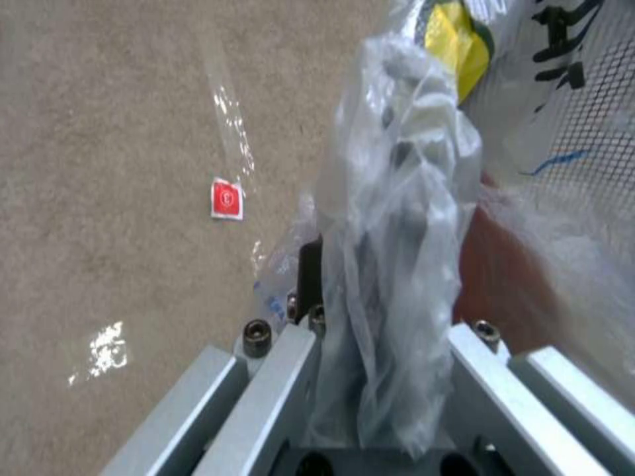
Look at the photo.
The distance between the lens and point (101, 369) is 38.4 cm.
Between point (225, 47) and point (110, 271), the more distant from the lens is point (225, 47).
Along the camera's viewing axis, point (89, 84) is 49.7 cm out.
Point (268, 242) is at a depth of 49.9 cm.
From where the picture was taken, point (186, 180) is about 49.2 cm away.
The 3D distance between point (89, 84) and point (215, 96) comes to 18.7 cm.
The z-distance from the camera to point (215, 96) is 55.6 cm.
